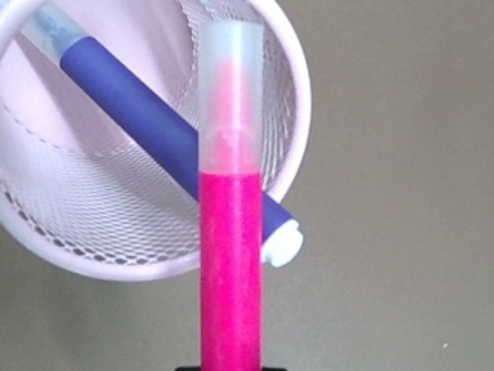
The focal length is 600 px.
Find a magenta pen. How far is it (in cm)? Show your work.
Location: (229, 78)
Edges: (201, 284), (259, 284)
Size in the image = 259 - 201 = 58 px
Physical size ≈ 1.4 cm
Depth = focal length · physical size / size in the image = 600 · 1.4 / 58 = 14.5 cm
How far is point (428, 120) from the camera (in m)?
0.322
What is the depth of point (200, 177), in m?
0.144
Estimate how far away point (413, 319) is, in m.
0.382
